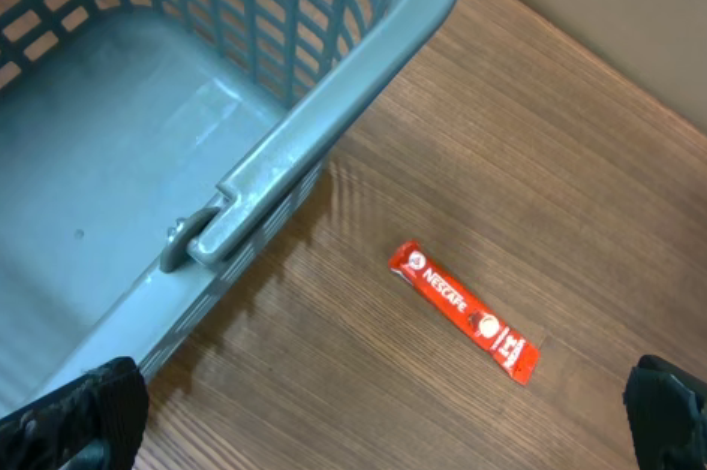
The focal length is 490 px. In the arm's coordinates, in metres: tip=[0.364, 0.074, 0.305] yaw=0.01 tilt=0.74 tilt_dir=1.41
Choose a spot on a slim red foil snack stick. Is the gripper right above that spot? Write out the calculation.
Slim red foil snack stick: at (516, 353)
Where the gripper would land: (326, 356)
Error right in the picture ≈ 0.163 m
Error up in the picture ≈ 0.002 m
Picture right, in the arm's axes = (cos(yaw), sin(yaw)) = (cos(0.01), sin(0.01)) = (1.000, 0.010)
Picture up, in the arm's axes = (-sin(yaw), cos(yaw)) = (-0.010, 1.000)
Move = error right × picture right + error up × picture up = 0.163 × (1.000, 0.010) + 0.002 × (-0.010, 1.000) = (0.163, 0.004) m
New position = tip + move = (0.364, 0.074) + (0.163, 0.004) = (0.527, 0.078) m
Length of the move = √(0.163² + 0.004²) = 0.163 m
Lined up (within 0.02 m)? 0.163 ≥ 0.02, so no
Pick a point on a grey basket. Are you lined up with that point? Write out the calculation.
Grey basket: at (134, 68)
Where the gripper would land: (326, 356)
Error right in the picture ≈ -0.175 m
Error up in the picture ≈ 0.237 m
Picture right, in the arm's axes = (cos(yaw), sin(yaw)) = (cos(0.01), sin(0.01)) = (1.000, 0.010)
Picture up, in the arm's axes = (-sin(yaw), cos(yaw)) = (-0.010, 1.000)
Move = error right × picture right + error up × picture up = -0.175 × (1.000, 0.010) + 0.237 × (-0.010, 1.000) = (-0.177, 0.235) m
New position = tip + move = (0.364, 0.074) + (-0.177, 0.235) = (0.187, 0.309) m
Length of the move = √((-0.177)² + 0.235²) = 0.294 m
Lined up (within 0.02 m)? 0.294 ≥ 0.02, so no
